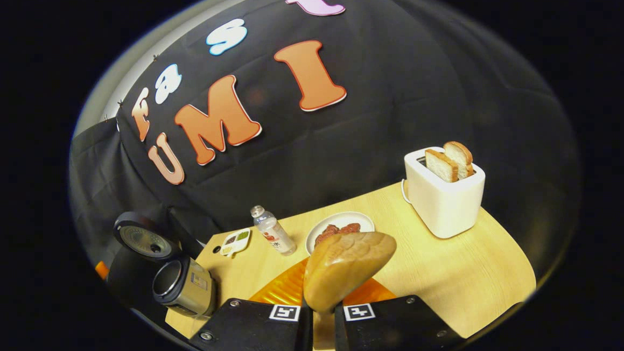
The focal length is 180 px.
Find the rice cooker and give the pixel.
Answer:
(184, 286)

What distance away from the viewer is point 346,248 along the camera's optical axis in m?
0.071

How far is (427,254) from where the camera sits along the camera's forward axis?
268mm

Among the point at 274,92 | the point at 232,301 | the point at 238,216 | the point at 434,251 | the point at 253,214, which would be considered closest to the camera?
the point at 232,301

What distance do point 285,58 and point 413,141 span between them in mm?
558

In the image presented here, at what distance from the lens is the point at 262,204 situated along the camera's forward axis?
735 millimetres

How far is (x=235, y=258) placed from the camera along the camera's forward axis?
1.813ft

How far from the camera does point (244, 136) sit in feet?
1.962

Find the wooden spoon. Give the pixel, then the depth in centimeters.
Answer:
[345, 267], 6.5 centimeters

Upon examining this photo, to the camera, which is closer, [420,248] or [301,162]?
[420,248]

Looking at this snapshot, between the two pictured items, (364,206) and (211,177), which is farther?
(211,177)

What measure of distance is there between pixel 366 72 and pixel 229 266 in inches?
36.13

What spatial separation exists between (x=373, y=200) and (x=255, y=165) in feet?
1.524

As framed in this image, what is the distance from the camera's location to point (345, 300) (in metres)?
0.074

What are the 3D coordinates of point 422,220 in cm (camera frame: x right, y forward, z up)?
(28.7, 36.8, -13.1)

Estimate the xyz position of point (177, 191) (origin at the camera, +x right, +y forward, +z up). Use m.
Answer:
(-0.764, 0.759, -0.091)

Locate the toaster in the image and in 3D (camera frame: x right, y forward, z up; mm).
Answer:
[445,191], at (223, 225, -29)

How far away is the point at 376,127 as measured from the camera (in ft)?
1.754

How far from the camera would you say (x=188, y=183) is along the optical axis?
2.387 ft

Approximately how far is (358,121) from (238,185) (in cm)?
56.3
